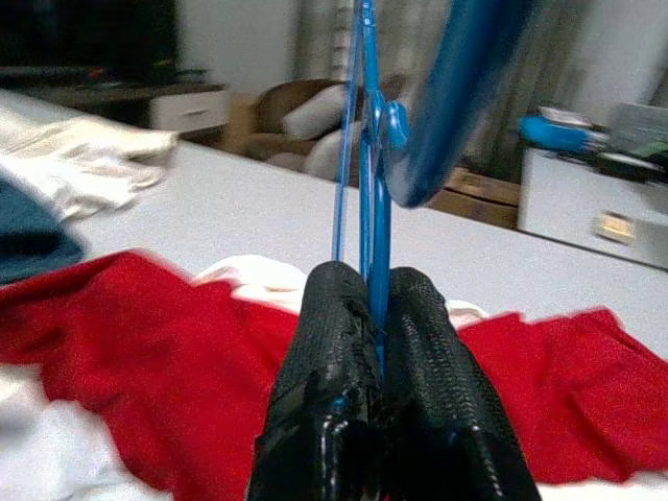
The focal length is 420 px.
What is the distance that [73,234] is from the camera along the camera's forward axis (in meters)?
0.456

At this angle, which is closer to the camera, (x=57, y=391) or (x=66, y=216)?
(x=57, y=391)

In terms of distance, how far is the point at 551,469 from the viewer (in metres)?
0.275

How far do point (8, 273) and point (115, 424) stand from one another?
303 mm

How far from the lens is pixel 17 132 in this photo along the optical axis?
0.734m

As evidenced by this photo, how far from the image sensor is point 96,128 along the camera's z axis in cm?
81.0

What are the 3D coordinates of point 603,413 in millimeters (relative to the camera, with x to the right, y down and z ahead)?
(197, 122, 305)

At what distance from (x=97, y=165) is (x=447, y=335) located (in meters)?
0.703

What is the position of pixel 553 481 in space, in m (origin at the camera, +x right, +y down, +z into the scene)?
(0.144, 0.153, 0.273)

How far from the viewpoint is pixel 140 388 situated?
0.235m

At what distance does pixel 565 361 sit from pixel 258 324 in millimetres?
254

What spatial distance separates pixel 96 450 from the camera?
26.7 centimetres

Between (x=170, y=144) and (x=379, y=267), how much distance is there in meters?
0.802

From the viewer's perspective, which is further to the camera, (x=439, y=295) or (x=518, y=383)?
(x=518, y=383)

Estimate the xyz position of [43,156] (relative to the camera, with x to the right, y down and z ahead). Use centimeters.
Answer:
(-48.1, -15.1, 69.1)

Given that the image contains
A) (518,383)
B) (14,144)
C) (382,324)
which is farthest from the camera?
(14,144)

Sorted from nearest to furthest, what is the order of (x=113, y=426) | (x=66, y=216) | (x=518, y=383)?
(x=113, y=426)
(x=518, y=383)
(x=66, y=216)

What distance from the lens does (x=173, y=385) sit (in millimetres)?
225

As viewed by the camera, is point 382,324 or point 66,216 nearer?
point 382,324

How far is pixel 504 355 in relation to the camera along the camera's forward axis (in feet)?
1.088

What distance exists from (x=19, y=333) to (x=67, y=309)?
43mm

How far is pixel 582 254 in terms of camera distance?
23.48 inches

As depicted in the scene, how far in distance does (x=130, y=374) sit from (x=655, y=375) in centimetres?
39.2
